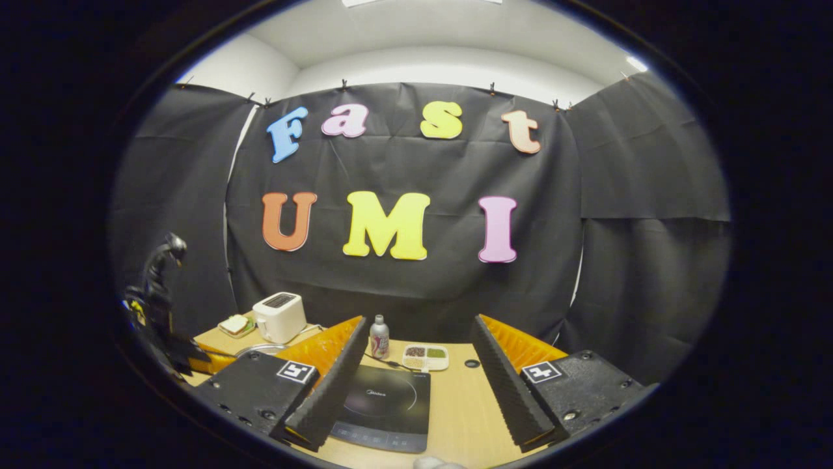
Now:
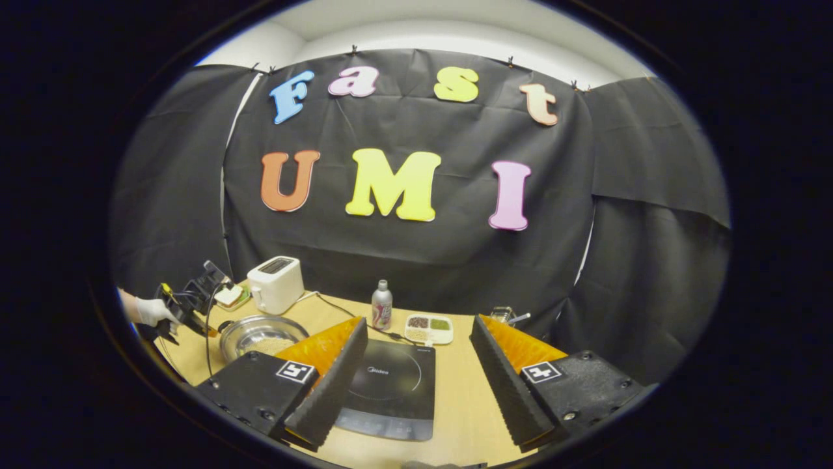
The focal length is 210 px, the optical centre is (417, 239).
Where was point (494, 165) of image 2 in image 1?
[481, 201]
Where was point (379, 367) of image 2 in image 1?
[377, 390]
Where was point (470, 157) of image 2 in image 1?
[457, 195]
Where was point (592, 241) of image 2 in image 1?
[584, 263]
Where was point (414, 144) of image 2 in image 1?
[404, 185]
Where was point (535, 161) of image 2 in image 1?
[520, 192]
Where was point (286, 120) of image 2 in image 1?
[283, 159]
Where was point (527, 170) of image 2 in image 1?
[513, 203]
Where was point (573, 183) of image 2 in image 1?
[560, 209]
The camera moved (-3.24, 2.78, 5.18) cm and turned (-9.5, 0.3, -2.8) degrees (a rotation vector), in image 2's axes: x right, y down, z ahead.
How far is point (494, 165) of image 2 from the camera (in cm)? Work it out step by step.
Same point in image 1: (481, 201)
Lens distortion: too large to triangulate
Depth by eye ≈ 73.3 cm
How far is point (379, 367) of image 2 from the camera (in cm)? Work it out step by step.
Same point in image 1: (377, 390)
Lens distortion: too large to triangulate
Depth by eye ≈ 39.6 cm
